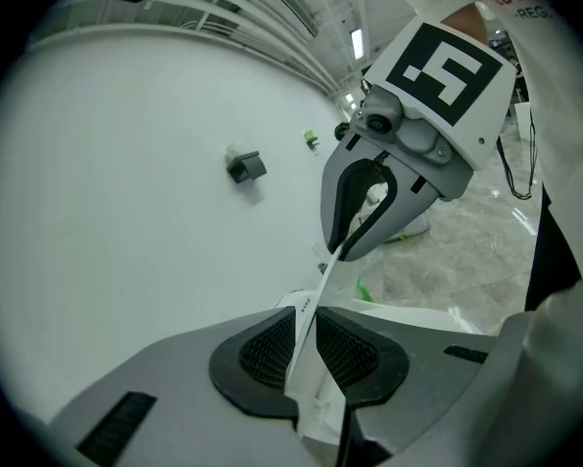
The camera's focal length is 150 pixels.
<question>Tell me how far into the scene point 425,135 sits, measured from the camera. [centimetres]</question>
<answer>About 6.8 cm</answer>
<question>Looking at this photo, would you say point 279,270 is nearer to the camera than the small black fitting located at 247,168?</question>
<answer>No</answer>
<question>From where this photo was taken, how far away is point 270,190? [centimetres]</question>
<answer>About 91.1 cm</answer>
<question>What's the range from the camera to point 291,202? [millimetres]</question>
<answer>About 1035 mm</answer>
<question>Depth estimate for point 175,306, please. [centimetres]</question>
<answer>About 41.9 cm</answer>
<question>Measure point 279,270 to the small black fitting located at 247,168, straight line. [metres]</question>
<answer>About 0.558 m</answer>
